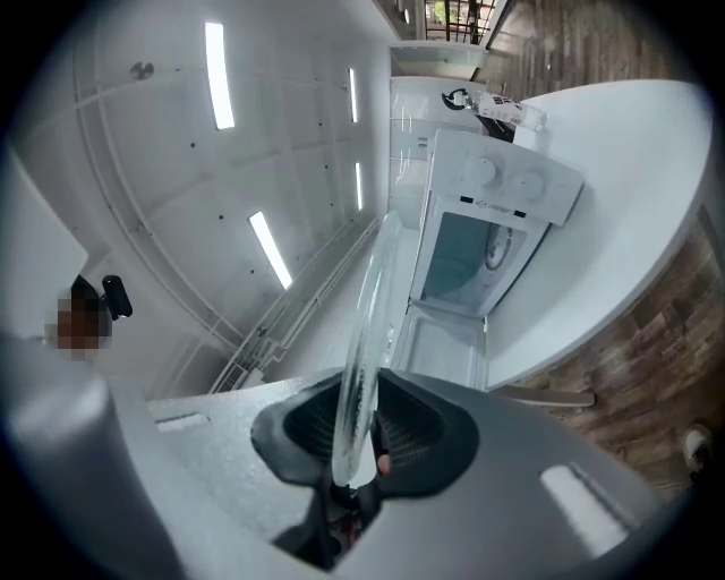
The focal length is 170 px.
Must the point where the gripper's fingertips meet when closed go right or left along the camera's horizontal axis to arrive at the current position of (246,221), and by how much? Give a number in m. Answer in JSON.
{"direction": "left", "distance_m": 1.845}

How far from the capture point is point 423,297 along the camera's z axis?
476mm

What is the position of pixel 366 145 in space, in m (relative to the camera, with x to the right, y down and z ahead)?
(-0.048, -3.654, 3.711)

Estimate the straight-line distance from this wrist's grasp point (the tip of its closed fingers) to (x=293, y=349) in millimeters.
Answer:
3383

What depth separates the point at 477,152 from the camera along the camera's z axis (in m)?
0.156

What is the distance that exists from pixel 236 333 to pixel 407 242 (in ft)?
14.646

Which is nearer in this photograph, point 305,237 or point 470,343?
point 470,343

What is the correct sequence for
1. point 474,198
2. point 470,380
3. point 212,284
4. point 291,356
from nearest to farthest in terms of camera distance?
point 474,198, point 470,380, point 212,284, point 291,356

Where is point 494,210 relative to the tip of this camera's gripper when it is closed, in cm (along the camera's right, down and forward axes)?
(20.2, -17.0, 11.0)

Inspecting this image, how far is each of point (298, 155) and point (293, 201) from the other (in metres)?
0.903

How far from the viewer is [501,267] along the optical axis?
320mm

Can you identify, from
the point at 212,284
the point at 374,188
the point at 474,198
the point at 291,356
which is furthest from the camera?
the point at 374,188

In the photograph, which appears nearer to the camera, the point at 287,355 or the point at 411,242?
the point at 287,355

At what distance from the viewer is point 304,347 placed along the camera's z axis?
2994 millimetres

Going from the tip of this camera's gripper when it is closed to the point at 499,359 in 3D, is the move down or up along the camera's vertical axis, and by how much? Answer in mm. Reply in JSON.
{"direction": "down", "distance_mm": 105}

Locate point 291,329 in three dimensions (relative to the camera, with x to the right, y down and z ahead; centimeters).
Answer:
(-124.8, 70.6, 260.1)

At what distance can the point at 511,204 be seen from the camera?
185mm

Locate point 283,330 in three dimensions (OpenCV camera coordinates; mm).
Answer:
(-1517, 798, 2832)

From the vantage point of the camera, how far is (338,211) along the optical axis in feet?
15.033

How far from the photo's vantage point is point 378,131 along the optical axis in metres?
3.357

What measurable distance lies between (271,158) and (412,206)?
3701mm

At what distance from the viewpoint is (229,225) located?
1940 millimetres

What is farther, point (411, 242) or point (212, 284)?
point (411, 242)

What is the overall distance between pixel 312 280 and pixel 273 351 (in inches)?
69.52

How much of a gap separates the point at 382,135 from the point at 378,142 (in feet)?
0.636

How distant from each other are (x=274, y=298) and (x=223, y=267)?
1.269 meters

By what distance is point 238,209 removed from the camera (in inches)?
78.69
